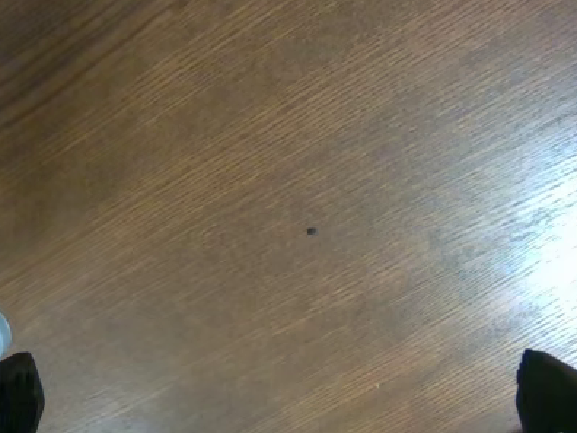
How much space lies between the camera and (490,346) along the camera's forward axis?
281 mm

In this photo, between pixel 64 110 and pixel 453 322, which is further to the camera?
pixel 453 322

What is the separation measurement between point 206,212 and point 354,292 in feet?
0.32

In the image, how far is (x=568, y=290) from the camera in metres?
0.27

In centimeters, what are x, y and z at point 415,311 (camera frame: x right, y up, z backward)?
(7.3, -5.4, -27.6)

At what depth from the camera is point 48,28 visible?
9.48 inches

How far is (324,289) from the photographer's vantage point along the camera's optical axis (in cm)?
27.4

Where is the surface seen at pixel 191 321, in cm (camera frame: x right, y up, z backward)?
(-5.8, -6.2, -27.9)

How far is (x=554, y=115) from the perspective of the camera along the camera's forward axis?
250 millimetres

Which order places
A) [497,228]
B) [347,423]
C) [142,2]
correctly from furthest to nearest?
[347,423] → [497,228] → [142,2]

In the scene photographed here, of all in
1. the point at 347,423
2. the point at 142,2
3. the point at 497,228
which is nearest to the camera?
the point at 142,2

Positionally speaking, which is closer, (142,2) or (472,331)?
(142,2)

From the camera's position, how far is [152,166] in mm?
258

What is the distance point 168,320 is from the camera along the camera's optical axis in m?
0.28

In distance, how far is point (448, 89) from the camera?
0.25 meters

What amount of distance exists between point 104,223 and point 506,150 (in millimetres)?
224

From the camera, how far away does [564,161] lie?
0.26 meters

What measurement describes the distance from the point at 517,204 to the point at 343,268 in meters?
0.10

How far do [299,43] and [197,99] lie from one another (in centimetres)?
6.1

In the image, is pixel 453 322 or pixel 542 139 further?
pixel 453 322

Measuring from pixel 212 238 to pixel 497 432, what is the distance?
21.0 cm

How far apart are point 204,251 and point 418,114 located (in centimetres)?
13.9

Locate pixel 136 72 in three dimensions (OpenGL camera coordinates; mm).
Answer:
(-81, 77, -246)
